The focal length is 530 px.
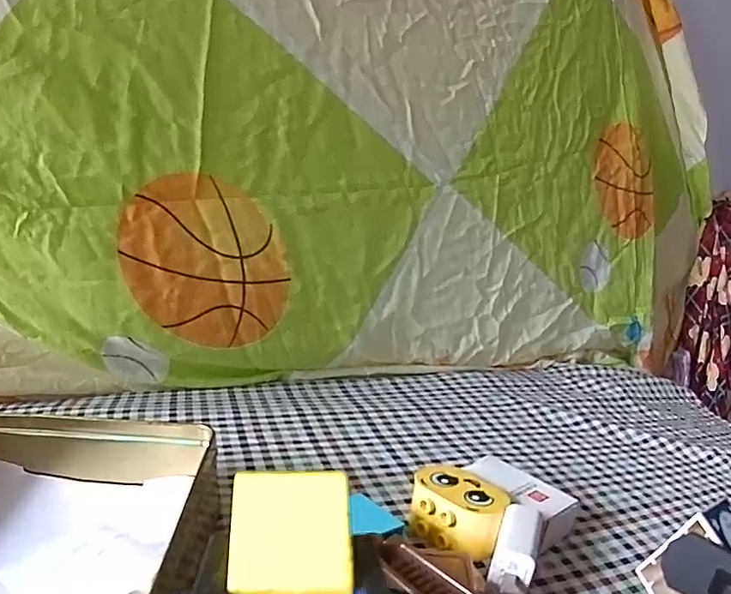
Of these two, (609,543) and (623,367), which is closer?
(609,543)

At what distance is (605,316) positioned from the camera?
0.670 meters

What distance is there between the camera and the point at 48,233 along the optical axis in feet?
1.255

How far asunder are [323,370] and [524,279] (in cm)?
26.4

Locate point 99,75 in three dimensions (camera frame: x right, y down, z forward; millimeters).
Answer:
(-212, -201, 378)

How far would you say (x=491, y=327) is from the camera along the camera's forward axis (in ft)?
1.950

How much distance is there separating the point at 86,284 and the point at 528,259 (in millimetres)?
471

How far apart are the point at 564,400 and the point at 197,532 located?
17.02 inches

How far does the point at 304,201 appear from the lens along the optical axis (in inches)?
18.81

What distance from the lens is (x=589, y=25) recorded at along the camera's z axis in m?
0.604

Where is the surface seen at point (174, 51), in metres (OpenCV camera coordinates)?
(-0.153, -0.225, 0.404)

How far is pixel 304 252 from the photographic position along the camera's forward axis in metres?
0.485

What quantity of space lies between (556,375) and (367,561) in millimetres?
565

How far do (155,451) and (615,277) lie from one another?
61.8 centimetres

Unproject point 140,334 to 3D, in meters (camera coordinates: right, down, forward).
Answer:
(-0.199, 0.028, 0.437)

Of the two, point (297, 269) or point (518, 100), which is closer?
point (297, 269)

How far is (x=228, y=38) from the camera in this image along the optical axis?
42.3cm

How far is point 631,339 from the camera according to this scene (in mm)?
689

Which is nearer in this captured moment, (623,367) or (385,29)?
(385,29)

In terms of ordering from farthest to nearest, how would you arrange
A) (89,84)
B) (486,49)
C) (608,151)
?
(608,151), (486,49), (89,84)

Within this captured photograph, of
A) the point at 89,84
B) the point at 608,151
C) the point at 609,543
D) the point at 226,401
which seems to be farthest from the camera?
the point at 608,151

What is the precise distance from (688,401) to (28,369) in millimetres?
756

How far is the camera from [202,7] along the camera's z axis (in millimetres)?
408
